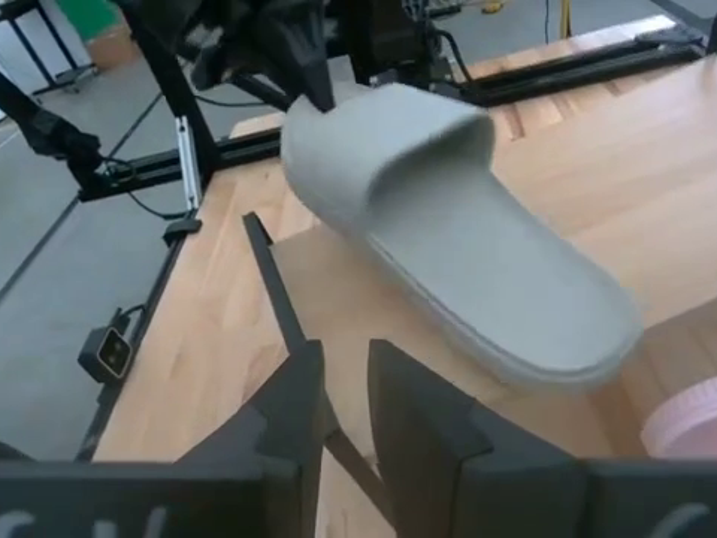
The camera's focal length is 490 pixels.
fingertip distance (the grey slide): 0.162 m
